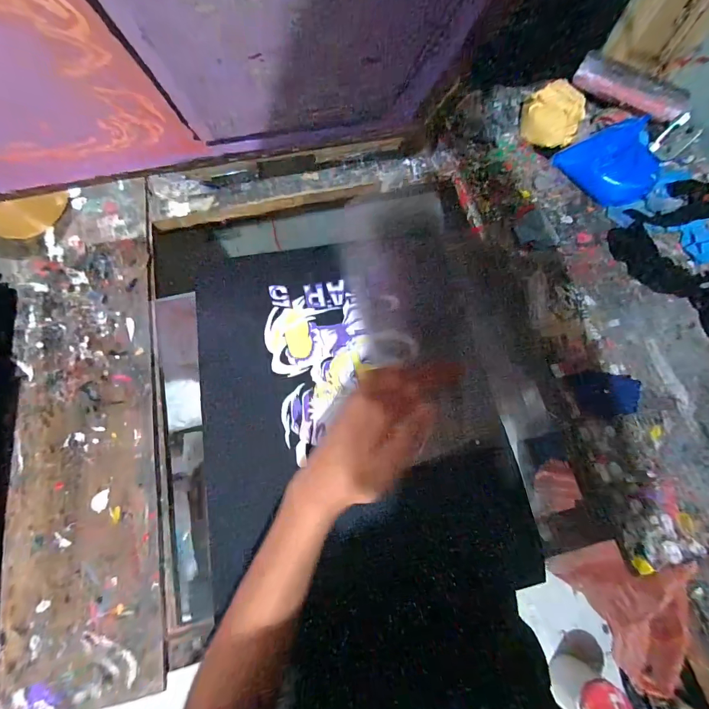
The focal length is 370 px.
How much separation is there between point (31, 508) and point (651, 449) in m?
0.726

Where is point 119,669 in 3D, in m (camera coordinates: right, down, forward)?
(-0.234, 0.314, 0.364)

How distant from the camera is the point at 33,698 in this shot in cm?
35.4

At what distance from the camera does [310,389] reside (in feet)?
1.519

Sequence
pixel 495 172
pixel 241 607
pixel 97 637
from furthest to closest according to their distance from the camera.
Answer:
1. pixel 495 172
2. pixel 97 637
3. pixel 241 607

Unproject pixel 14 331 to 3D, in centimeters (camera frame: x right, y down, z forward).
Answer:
(-44.4, -3.0, 47.7)

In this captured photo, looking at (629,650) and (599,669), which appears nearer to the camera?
(629,650)

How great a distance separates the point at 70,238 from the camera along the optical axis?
52.3cm

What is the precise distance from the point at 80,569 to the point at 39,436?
16.0 centimetres

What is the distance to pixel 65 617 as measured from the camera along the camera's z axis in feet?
1.241

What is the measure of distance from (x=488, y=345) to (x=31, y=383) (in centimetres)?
58.5

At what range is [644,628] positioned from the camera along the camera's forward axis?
1.906ft

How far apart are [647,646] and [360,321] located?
677 mm

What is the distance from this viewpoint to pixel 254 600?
299 mm

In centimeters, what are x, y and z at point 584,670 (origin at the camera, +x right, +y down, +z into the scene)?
(51.5, 70.6, 81.7)

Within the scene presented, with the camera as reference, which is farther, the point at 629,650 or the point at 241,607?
the point at 629,650

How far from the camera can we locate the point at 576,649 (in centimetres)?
84.1

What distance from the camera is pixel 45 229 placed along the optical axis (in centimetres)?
52.7

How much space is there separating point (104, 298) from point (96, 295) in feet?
0.045

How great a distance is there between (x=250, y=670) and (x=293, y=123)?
1.962 feet

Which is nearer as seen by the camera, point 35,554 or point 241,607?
point 241,607

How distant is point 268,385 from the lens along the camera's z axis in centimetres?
46.5

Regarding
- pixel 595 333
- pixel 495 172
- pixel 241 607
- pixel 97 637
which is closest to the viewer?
pixel 241 607
